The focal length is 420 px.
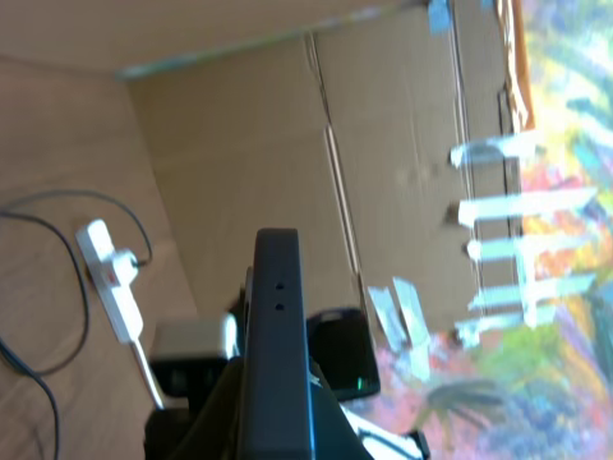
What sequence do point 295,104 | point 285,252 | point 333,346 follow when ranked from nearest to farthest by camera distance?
point 285,252 → point 333,346 → point 295,104

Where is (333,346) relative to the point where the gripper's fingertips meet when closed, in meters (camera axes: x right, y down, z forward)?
(0.027, 0.052, 0.213)

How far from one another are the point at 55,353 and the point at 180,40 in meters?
0.556

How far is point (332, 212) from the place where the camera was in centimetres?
103.0

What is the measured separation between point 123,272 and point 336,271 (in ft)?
1.881

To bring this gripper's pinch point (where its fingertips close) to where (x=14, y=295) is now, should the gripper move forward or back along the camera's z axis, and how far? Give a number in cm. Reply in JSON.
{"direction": "forward", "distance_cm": 37.0}

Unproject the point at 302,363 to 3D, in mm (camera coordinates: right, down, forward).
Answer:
(-1, 24, 75)

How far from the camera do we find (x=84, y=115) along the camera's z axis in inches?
28.38

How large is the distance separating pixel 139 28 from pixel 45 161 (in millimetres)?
240

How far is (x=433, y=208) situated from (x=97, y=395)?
815 millimetres

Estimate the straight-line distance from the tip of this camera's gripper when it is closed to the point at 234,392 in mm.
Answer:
23

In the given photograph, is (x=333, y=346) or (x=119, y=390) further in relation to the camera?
(x=119, y=390)

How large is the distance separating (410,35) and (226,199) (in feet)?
1.825

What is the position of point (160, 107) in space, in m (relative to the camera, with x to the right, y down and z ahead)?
(-0.341, -0.284, 0.946)

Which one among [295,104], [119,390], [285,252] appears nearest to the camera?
[285,252]

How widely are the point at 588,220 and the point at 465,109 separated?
42.6 centimetres

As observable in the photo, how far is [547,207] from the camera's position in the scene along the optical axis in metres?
1.042

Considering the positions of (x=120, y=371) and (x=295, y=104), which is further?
(x=295, y=104)

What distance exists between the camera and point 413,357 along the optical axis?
1163 mm

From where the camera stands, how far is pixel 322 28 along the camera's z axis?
90.3cm

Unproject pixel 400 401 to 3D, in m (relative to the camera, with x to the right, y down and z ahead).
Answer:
(0.268, 0.495, 1.210)

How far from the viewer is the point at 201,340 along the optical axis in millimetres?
209

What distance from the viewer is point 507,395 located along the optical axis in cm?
121.1

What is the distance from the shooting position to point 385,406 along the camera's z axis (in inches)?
47.76

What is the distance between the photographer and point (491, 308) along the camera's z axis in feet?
3.680

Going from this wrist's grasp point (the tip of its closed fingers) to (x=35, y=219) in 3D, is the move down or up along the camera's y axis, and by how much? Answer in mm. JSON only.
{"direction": "up", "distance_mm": 48}

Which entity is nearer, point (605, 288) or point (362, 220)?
point (362, 220)
